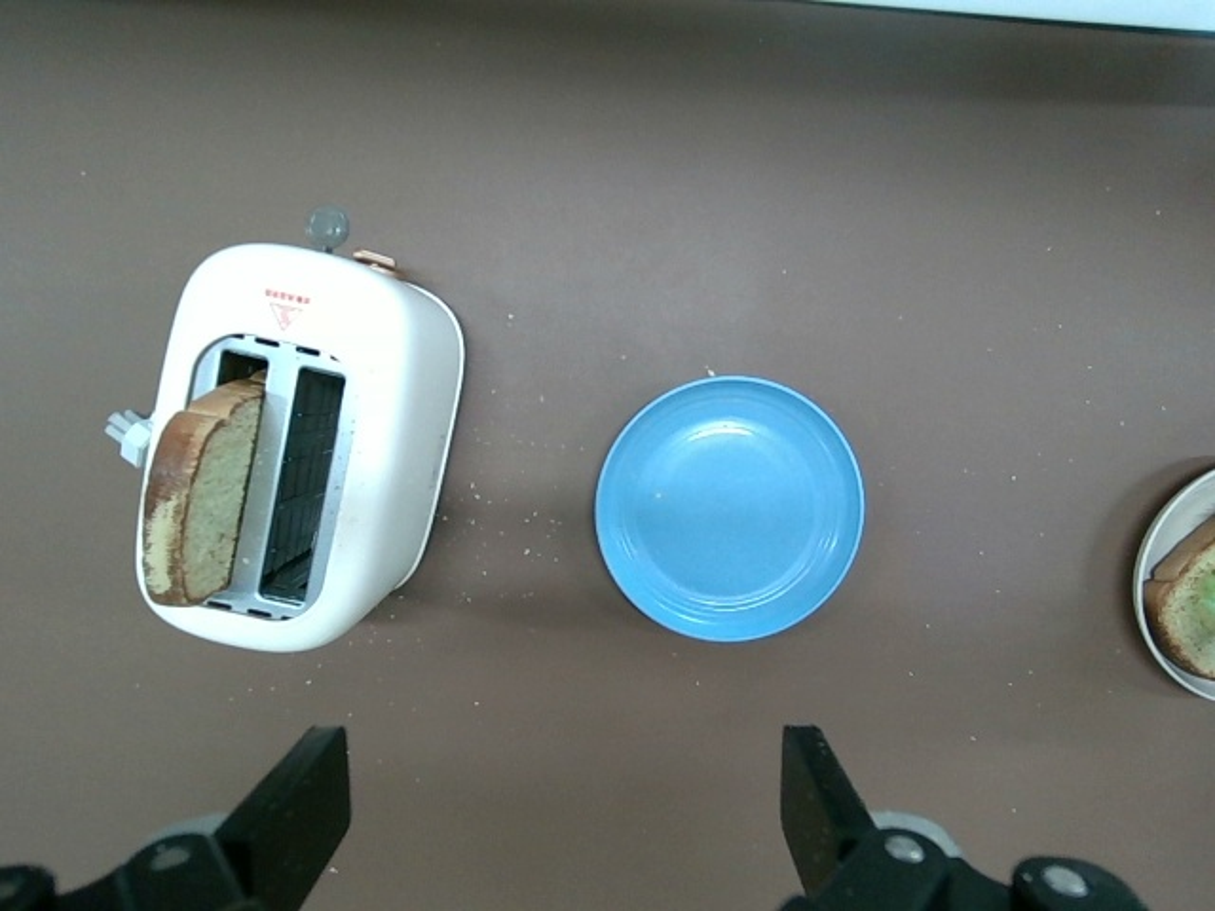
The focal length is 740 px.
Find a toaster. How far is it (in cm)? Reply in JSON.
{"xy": [355, 352], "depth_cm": 38.6}
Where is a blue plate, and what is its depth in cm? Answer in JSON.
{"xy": [731, 492], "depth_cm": 55.8}
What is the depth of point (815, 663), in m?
0.582
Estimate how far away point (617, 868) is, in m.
0.596
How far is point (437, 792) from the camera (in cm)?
58.4
